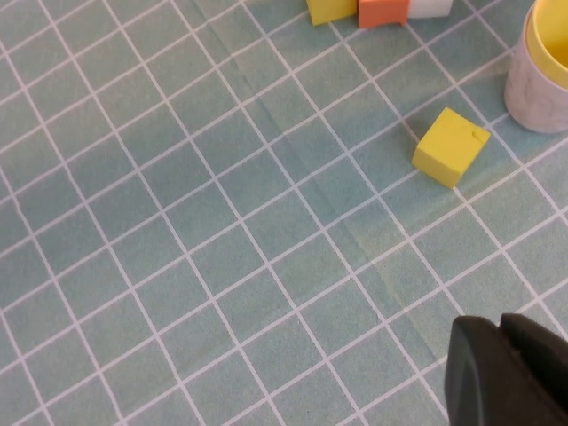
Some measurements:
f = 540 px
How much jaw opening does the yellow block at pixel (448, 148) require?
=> 3.5 centimeters
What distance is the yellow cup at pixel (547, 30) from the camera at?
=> 34.8 centimeters
